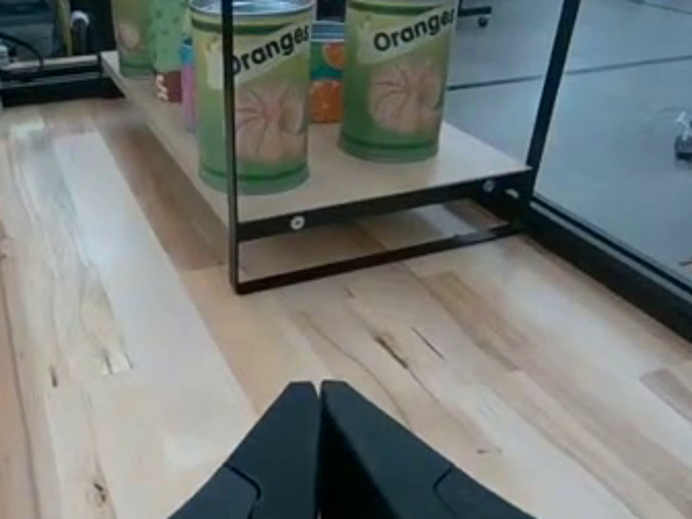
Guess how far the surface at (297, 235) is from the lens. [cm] 44 cm
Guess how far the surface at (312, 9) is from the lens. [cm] 37 cm
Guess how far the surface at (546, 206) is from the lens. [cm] 46 cm
